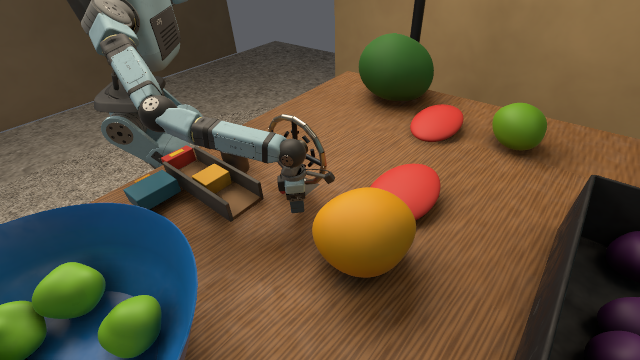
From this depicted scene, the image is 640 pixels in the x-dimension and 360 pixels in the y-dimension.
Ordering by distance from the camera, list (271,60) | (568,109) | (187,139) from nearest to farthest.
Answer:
1. (187,139)
2. (568,109)
3. (271,60)

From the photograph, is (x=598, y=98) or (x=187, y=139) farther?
(x=598, y=98)

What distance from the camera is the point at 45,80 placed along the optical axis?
10.876 ft

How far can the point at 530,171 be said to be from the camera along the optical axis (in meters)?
1.062

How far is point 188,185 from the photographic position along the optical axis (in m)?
1.014

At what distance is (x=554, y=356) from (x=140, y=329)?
2.606ft

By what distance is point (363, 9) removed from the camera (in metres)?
3.003

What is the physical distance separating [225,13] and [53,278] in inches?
188.01

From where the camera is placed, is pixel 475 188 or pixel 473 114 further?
pixel 473 114

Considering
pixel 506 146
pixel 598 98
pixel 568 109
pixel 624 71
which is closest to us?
pixel 506 146

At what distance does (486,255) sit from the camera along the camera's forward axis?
31.65 inches

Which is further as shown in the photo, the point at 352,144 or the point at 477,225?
the point at 352,144

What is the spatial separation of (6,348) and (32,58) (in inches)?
148.08

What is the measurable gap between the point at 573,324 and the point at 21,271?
1.222 meters

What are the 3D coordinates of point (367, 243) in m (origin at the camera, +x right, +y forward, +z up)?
(0.098, 0.656, -0.131)

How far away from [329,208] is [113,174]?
246.8 cm

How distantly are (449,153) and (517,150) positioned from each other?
0.248 m

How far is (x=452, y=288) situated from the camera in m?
0.736

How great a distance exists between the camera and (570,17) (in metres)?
2.104

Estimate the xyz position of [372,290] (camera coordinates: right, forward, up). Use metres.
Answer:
(0.123, 0.741, -0.258)

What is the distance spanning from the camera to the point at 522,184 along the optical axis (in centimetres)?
101.2

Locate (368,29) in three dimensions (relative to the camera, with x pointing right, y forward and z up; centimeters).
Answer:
(47.1, 307.4, 146.1)

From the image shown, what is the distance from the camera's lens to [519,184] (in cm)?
101.3
